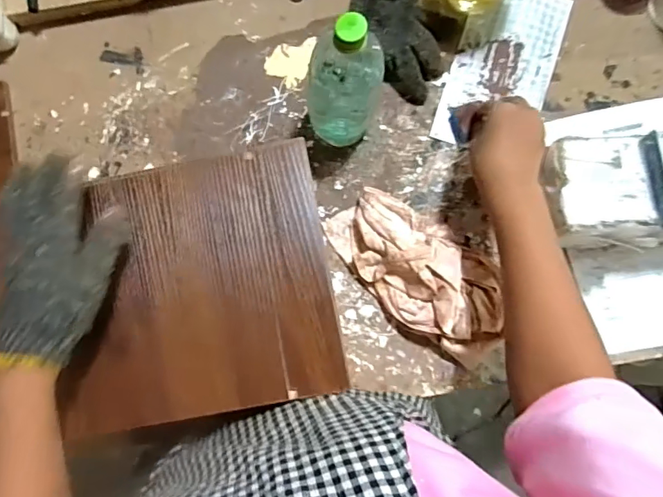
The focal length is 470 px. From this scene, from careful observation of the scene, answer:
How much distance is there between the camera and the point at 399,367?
1.998 ft

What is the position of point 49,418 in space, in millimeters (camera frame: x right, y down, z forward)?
(-214, 130, 331)

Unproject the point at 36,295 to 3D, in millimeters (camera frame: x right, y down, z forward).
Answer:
(-218, 34, 322)

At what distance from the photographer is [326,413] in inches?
14.92

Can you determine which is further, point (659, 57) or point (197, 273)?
point (659, 57)

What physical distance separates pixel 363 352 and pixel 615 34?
55.0 centimetres

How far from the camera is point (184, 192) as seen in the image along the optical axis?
441mm

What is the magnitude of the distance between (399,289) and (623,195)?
0.832ft

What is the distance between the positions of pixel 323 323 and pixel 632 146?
15.34 inches

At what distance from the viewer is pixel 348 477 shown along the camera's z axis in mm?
278

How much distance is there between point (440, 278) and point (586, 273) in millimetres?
210

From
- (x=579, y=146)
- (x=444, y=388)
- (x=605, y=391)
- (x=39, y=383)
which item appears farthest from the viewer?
(x=444, y=388)

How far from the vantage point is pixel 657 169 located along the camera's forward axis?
0.56m

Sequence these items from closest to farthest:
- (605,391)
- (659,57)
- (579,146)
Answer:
(605,391), (579,146), (659,57)

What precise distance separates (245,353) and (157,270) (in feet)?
0.37

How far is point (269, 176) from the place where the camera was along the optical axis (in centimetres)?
44.7

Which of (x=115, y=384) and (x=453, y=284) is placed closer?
(x=115, y=384)

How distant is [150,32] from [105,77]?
0.300 ft

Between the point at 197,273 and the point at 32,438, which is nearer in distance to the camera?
the point at 32,438

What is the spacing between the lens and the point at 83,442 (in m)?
0.57

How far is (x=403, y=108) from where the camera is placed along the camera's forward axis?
671mm

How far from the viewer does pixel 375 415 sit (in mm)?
349

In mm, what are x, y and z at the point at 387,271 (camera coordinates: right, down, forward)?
(66, 30, 612)
